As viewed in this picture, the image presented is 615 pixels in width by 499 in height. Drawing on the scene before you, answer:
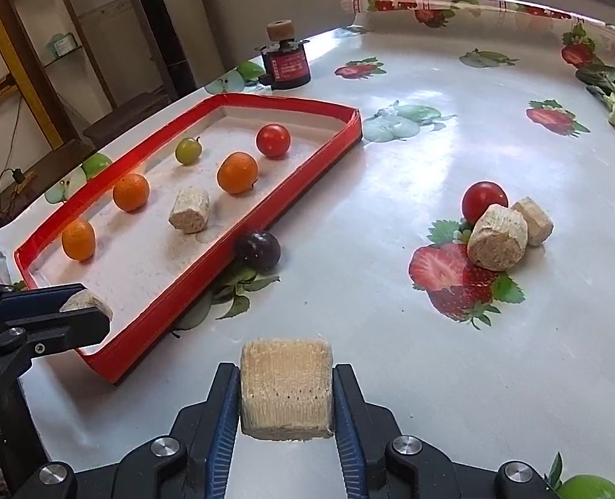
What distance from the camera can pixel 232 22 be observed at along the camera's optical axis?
1.85m

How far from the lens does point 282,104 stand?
381 mm

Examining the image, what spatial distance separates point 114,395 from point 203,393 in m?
0.06

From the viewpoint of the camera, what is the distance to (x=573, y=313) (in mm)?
184

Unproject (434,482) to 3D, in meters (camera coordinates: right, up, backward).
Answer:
(0.027, -0.047, -0.064)

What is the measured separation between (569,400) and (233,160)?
0.28 meters

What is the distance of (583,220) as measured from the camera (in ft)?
0.76

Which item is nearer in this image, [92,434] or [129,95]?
[92,434]

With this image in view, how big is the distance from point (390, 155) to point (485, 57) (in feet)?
1.07

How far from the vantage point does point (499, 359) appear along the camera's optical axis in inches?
6.97

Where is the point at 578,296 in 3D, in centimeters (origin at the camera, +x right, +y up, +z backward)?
(16.9, -2.5, -19.1)

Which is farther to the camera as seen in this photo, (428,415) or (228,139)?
(228,139)

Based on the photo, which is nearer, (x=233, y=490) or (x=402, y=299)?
(x=233, y=490)

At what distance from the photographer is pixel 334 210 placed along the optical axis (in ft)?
0.92

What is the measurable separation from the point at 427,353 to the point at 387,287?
50 millimetres

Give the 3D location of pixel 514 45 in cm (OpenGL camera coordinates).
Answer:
(33.8, 33.5, -48.4)

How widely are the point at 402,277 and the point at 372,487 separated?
0.549 ft

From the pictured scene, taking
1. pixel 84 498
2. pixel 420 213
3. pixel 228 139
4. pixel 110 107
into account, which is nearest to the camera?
pixel 84 498

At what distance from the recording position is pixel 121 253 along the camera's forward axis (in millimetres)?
293

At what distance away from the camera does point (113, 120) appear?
58.13 inches

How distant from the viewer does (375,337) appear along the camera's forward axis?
0.661ft

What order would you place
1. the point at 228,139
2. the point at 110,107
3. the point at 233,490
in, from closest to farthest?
the point at 233,490
the point at 228,139
the point at 110,107

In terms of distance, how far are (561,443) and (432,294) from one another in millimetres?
114
